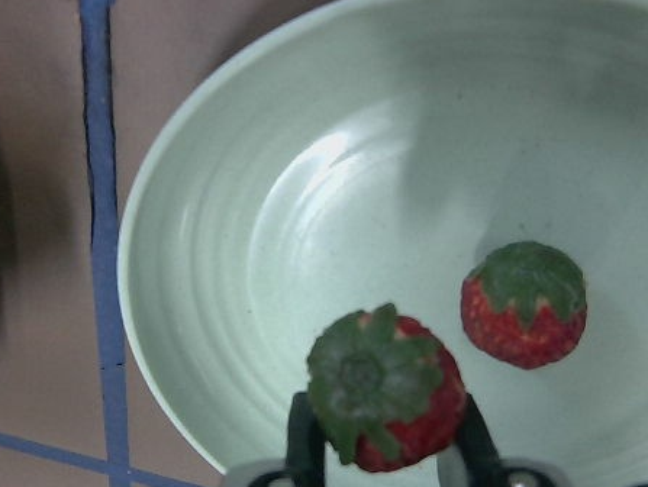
| pixel <624, 409> vs pixel <186, 65> nearer camera | pixel <186, 65> |
| more distant of pixel <86, 157> / pixel <64, 386> | pixel <64, 386> |
| pixel <352, 100> distance from lens | 16.2 centimetres |
| camera-to-pixel <283, 209> distance | 18.7 centimetres |
| pixel <364, 203> z-depth | 18.2 centimetres |
